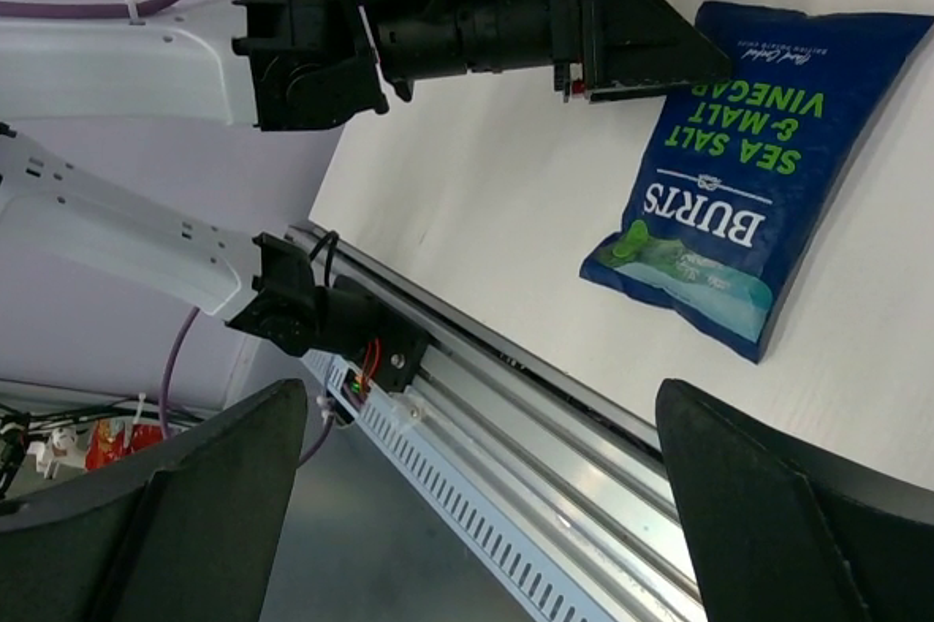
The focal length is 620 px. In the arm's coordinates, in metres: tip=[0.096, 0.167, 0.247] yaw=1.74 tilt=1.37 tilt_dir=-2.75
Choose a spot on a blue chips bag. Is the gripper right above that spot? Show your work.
Blue chips bag: at (744, 154)
Spot straight below the gripper: (843, 478)
Offset right in the picture ≈ -0.002 m
Offset up in the picture ≈ 0.174 m
Picture right, in the arm's axes = (cos(yaw), sin(yaw)) = (cos(1.74), sin(1.74)) = (-0.168, 0.986)
Picture up, in the arm's axes = (-sin(yaw), cos(yaw)) = (-0.986, -0.168)
Move = offset right × picture right + offset up × picture up = -0.002 × (-0.168, 0.986) + 0.174 × (-0.986, -0.168) = (-0.171, -0.031) m
New position = tip + move = (0.096, 0.167) + (-0.171, -0.031) = (-0.075, 0.136) m
Length of the move = √((-0.171)² + (-0.031)²) = 0.174 m
Lined up (within 0.02 m)? 0.174 ≥ 0.02, so no
